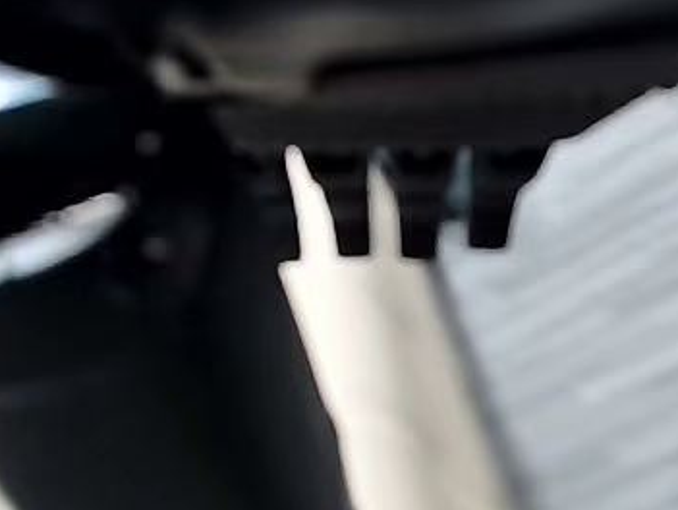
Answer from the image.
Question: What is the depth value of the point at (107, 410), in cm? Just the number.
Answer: 6.7

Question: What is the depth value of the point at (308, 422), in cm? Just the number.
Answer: 8.5

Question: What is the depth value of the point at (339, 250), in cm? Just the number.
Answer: 14.3

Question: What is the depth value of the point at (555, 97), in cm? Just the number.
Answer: 6.6

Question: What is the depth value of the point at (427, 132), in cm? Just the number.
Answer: 7.6

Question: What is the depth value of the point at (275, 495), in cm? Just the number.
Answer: 8.1

